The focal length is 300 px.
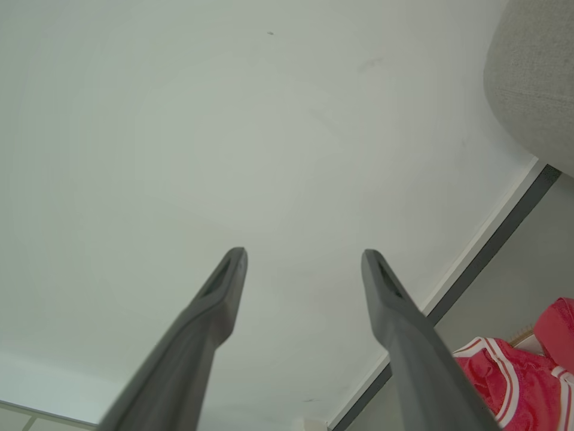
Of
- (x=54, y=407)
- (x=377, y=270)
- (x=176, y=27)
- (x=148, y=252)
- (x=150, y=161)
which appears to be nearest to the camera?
(x=377, y=270)

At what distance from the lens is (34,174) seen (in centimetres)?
59.4

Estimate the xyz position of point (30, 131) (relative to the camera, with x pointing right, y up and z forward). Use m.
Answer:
(-0.468, 0.153, 0.555)

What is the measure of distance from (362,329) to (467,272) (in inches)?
11.59

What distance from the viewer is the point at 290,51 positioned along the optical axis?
47.2 cm

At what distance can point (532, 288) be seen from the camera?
1.628ft

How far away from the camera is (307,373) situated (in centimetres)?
81.9

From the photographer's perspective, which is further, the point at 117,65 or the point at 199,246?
the point at 199,246

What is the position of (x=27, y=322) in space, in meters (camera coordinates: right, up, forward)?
(-0.707, -0.292, 0.789)

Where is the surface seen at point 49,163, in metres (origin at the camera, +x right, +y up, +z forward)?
(-0.454, 0.098, 0.582)

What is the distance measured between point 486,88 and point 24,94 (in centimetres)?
72.7

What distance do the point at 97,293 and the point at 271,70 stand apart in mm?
659

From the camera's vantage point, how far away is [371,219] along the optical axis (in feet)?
1.939

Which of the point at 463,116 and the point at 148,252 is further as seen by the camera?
the point at 148,252

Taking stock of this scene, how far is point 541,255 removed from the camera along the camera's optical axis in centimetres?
50.1

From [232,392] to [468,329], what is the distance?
712 mm

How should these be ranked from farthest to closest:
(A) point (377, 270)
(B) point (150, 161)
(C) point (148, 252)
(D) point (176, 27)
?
(C) point (148, 252)
(B) point (150, 161)
(D) point (176, 27)
(A) point (377, 270)

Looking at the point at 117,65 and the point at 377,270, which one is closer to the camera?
the point at 377,270

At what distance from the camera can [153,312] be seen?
0.745 meters

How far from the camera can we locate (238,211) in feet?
1.977

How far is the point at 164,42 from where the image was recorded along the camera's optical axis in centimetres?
48.0

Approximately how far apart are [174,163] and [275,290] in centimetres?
35.0

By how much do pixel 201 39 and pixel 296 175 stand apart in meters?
0.259
